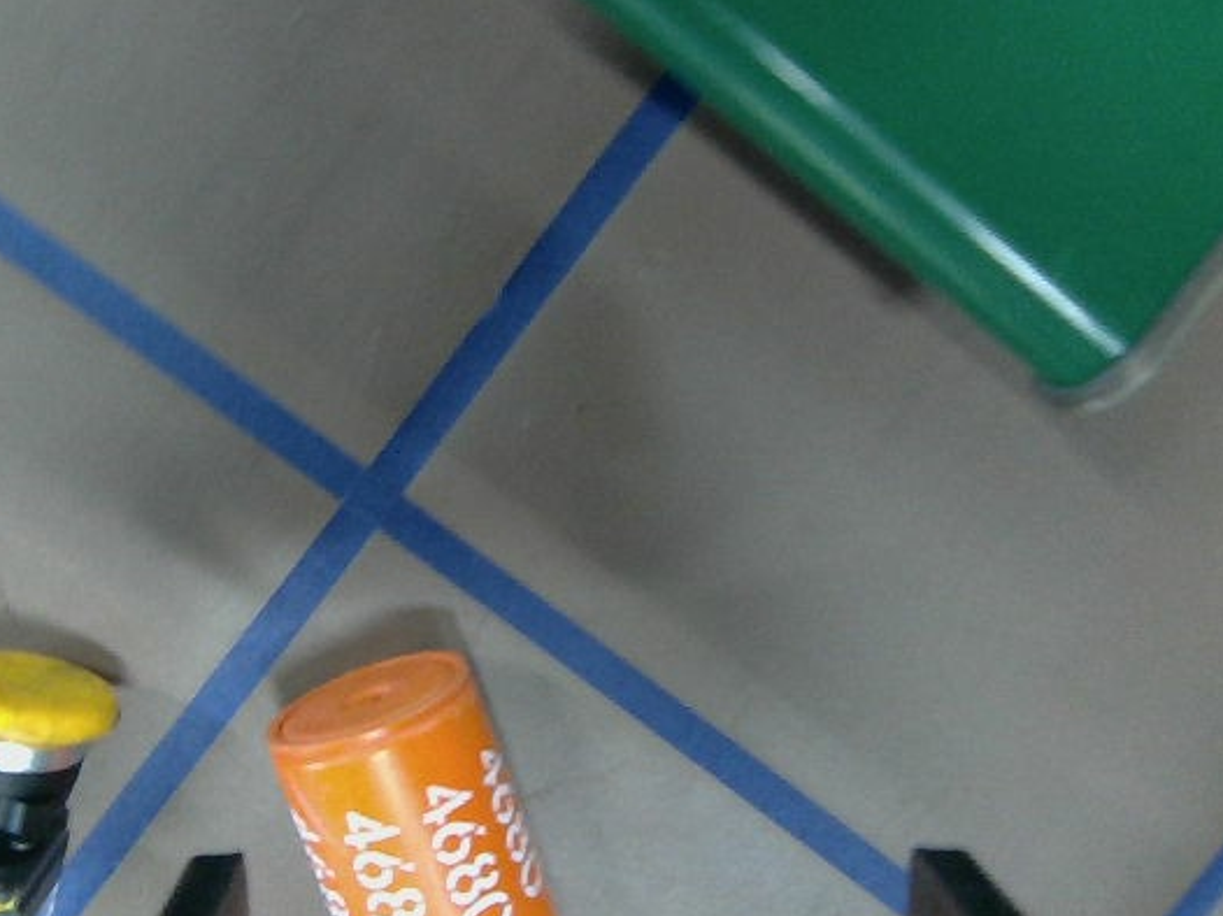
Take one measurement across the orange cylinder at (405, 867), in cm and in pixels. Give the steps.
True size ≈ 4.4 cm
Opposite edges: (324, 895), (527, 827)
Size in the image = √((527 - 324)² + (895 - 827)²) = 214 px
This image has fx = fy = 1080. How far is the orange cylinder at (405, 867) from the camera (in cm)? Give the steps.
Depth = focal length · true size / size in the image = 1080 · 4.4 / 214 = 22.2 cm
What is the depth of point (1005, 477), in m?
0.26
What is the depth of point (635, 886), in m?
0.27
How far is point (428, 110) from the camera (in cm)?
23.9
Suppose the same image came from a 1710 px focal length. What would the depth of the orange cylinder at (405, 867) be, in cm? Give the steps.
Depth = focal length · true size / size in the image = 1710 · 4.4 / 214 = 35.2 cm
